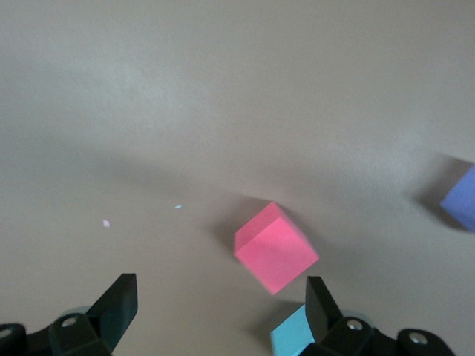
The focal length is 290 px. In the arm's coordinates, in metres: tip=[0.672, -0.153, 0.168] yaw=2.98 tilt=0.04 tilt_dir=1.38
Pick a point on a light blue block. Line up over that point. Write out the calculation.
Light blue block: pixel (291, 337)
Going straight down, the gripper lands at: (231, 215)
Error right in the image ~ 0.065 m
Error up in the image ~ -0.134 m
Image right, in the arm's axes = (cos(yaw), sin(yaw)) = (cos(2.98), sin(2.98)) = (-0.987, 0.161)
Image up, in the arm's axes = (-sin(yaw), cos(yaw)) = (-0.161, -0.987)
Move = error right * image right + error up * image up = 0.065 * (-0.987, 0.161) + (-0.134) * (-0.161, -0.987) = (-0.043, 0.143) m
Goal = tip + move = (0.672, -0.153) + (-0.043, 0.143) = (0.629, -0.010) m
Length of the move = sqrt((-0.043)**2 + 0.143**2) = 0.149 m
Lined up before moving (within 0.02 m)? 0.149 >= 0.02, so no
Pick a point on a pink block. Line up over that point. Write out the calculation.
Pink block: pixel (271, 246)
Going straight down, the gripper lands at: (231, 215)
Error right in the image ~ 0.040 m
Error up in the image ~ -0.018 m
Image right, in the arm's axes = (cos(yaw), sin(yaw)) = (cos(2.98), sin(2.98)) = (-0.987, 0.161)
Image up, in the arm's axes = (-sin(yaw), cos(yaw)) = (-0.161, -0.987)
Move = error right * image right + error up * image up = 0.040 * (-0.987, 0.161) + (-0.018) * (-0.161, -0.987) = (-0.037, 0.024) m
Goal = tip + move = (0.672, -0.153) + (-0.037, 0.024) = (0.635, -0.129) m
Length of the move = sqrt((-0.037)**2 + 0.024**2) = 0.044 m
Lined up before moving (within 0.02 m)? 0.044 >= 0.02, so no
